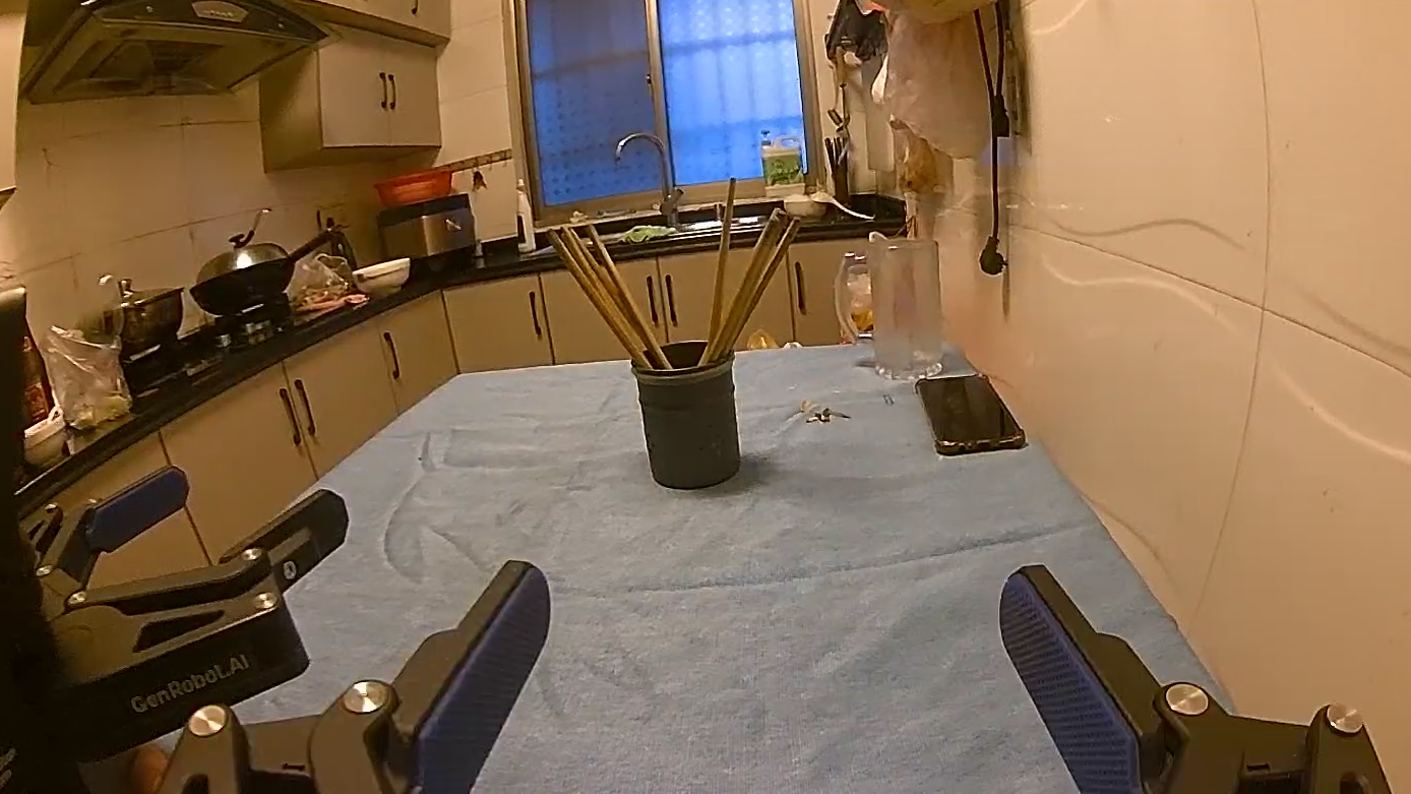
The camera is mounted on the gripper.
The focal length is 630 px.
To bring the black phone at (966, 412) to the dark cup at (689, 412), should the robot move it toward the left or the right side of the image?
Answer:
left
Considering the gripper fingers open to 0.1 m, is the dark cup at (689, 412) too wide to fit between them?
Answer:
no
